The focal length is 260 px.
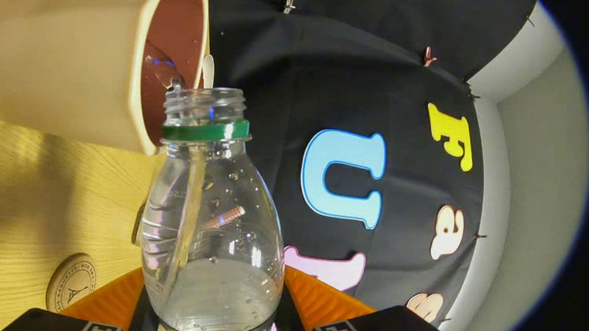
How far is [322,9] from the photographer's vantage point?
0.917 m

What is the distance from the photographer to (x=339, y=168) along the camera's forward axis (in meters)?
0.775

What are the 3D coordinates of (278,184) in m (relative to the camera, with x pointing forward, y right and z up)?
(0.699, -0.041, -0.060)

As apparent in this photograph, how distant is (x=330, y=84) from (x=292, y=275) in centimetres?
86.3

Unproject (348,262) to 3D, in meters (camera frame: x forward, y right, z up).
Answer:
(0.700, 0.175, -0.319)

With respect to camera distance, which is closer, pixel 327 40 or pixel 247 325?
pixel 247 325

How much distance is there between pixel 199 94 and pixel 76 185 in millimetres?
191

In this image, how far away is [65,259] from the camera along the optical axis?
0.152m

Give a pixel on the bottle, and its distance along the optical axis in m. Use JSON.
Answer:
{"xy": [212, 236], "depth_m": 0.087}

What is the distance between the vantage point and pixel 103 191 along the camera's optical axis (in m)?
0.231

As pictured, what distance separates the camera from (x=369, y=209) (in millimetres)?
768

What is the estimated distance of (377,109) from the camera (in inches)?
35.93

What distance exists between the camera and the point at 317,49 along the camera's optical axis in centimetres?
93.4

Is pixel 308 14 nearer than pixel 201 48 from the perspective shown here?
No

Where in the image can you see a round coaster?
[71,281]

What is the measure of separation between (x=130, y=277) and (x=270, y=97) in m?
0.753

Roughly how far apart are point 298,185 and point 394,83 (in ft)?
2.266

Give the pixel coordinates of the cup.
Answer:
[79, 66]

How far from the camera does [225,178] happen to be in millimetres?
91

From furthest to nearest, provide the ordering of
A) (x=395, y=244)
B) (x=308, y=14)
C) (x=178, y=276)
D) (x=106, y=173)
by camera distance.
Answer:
(x=308, y=14) > (x=395, y=244) > (x=106, y=173) > (x=178, y=276)
